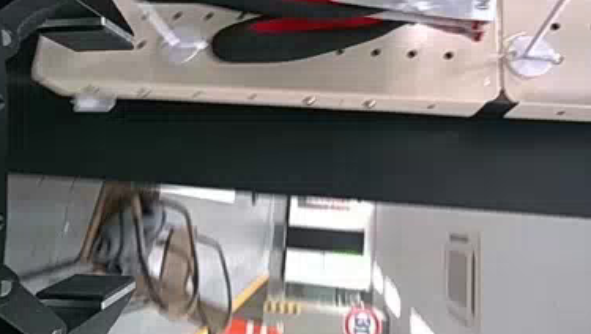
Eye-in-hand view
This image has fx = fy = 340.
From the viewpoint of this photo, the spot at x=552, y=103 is 262 mm away.
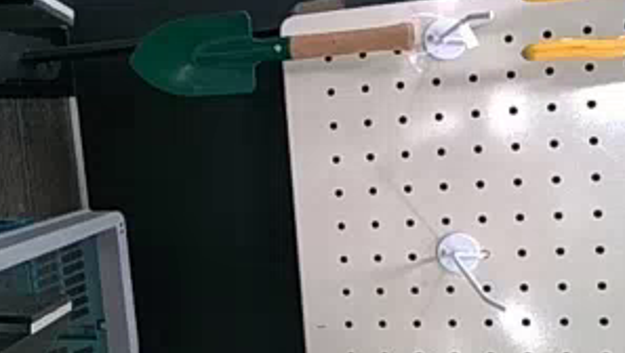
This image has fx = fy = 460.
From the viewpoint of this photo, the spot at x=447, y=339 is 424 mm away.
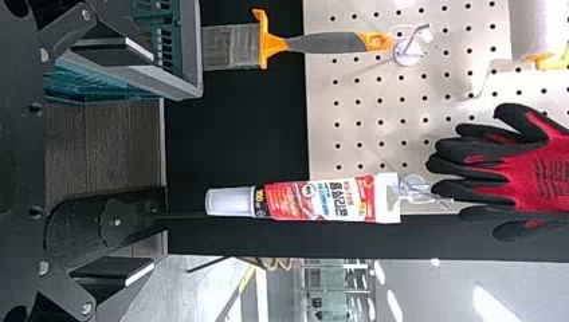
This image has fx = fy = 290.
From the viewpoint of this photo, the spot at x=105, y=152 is 385 mm away.
